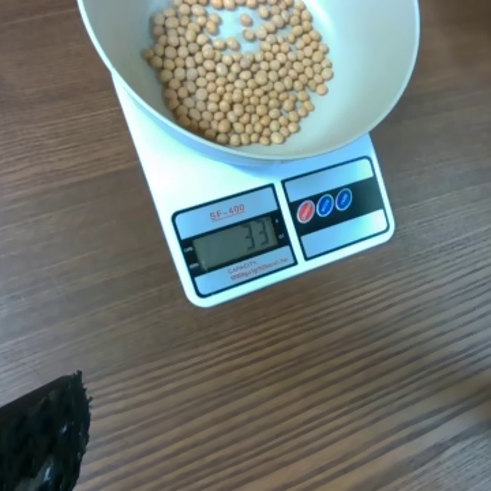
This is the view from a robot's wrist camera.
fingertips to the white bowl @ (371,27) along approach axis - 22.6 centimeters
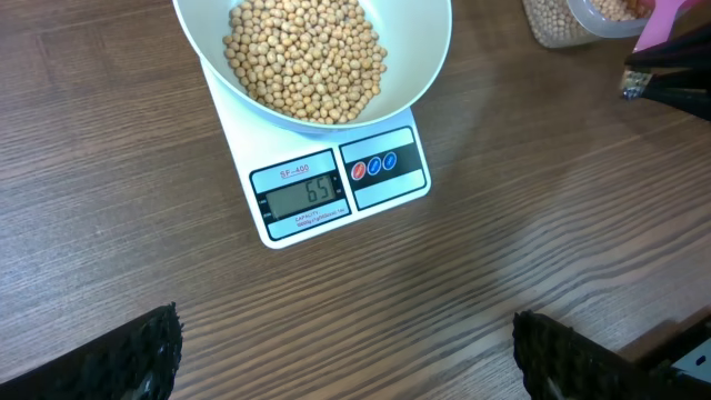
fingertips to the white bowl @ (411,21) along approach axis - 22.9 centimeters
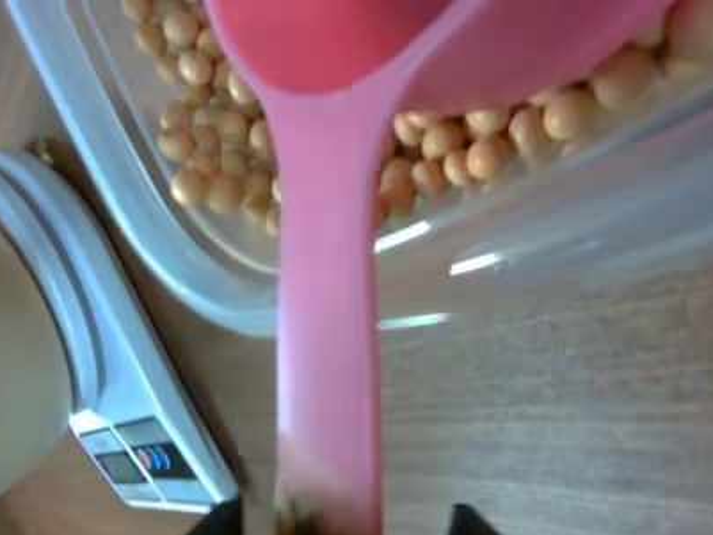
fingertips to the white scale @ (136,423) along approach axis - 17.9 centimeters
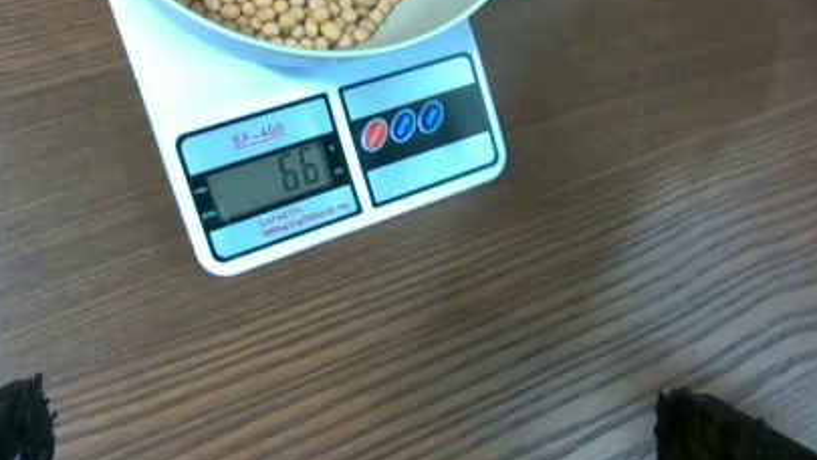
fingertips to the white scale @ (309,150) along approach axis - 19.4 centimeters
